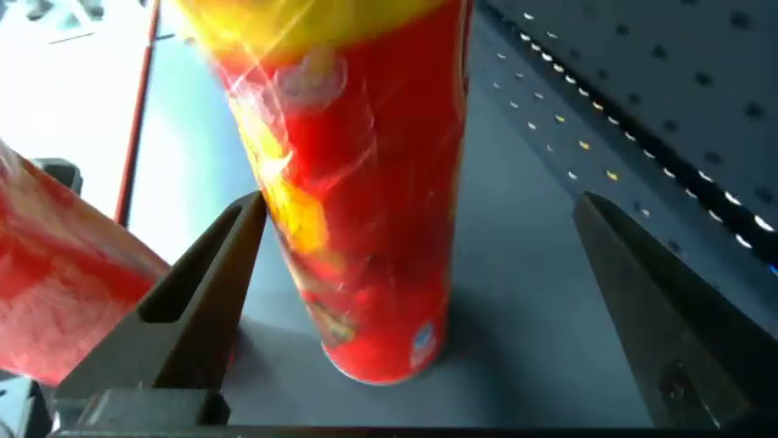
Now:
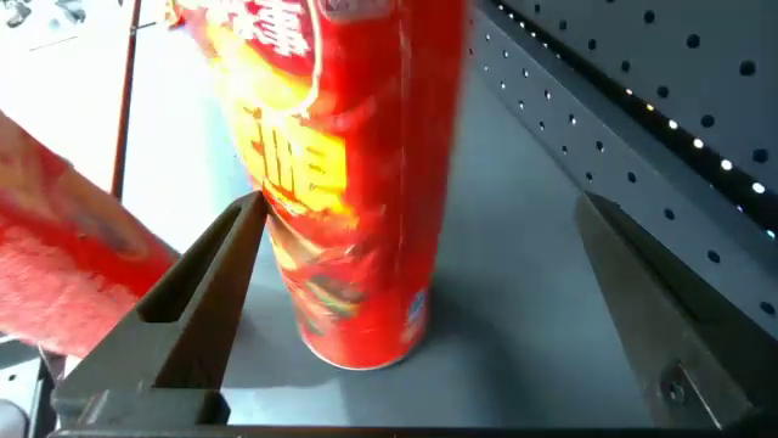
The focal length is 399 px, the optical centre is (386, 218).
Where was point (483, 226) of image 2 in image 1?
[489, 252]
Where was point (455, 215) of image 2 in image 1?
[461, 240]
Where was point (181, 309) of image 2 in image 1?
on the gripper
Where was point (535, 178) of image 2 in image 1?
[543, 203]
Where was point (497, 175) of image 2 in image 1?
[505, 199]
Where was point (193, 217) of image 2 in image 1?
hidden
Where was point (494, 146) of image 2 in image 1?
[502, 168]
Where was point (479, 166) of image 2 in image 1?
[487, 188]
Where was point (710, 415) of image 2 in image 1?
on the gripper
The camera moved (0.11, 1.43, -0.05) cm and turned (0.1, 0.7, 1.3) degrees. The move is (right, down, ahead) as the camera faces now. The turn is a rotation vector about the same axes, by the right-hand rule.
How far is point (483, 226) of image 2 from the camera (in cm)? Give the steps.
In image 1: (489, 252)
Lens distortion: small
Corrected for the turn = (489, 252) rotated by (-0.1, -0.7, -1.3) degrees = (485, 250)
Shift in y = 250 - 226 = 24 px
Pixels from centre = 250 - 218 = 32 px
Depth = (focal length × move down - pixels from centre × move ahead) / shift = (399 × 1.43 - 32 × (-0.05)) / 24 = (570.57 - (-1.6)) / 24 = 572.17 / 24 = 23.8 cm
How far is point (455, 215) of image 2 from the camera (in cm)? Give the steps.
In image 1: (461, 240)
Lens distortion: small
Corrected for the turn = (461, 240) rotated by (-0.1, -0.7, -1.3) degrees = (456, 239)
Shift in y = 239 - 215 = 24 px
Pixels from centre = 239 - 218 = 21 px
Depth = (focal length × move down - pixels from centre × move ahead) / shift = (399 × 1.43 - 21 × (-0.05)) / 24 = (570.57 - (-1.05)) / 24 = 571.62 / 24 = 23.8 cm
